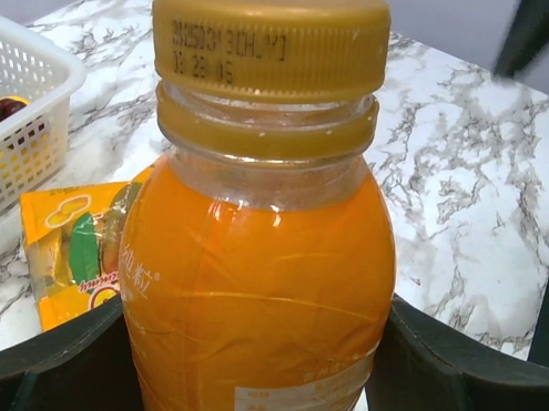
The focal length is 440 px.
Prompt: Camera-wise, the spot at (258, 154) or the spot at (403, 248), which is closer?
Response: the spot at (258, 154)

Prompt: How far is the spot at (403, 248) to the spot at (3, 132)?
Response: roughly 34.8cm

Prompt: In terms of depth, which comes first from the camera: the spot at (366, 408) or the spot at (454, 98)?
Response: the spot at (366, 408)

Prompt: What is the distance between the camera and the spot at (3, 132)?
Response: roughly 31.4cm

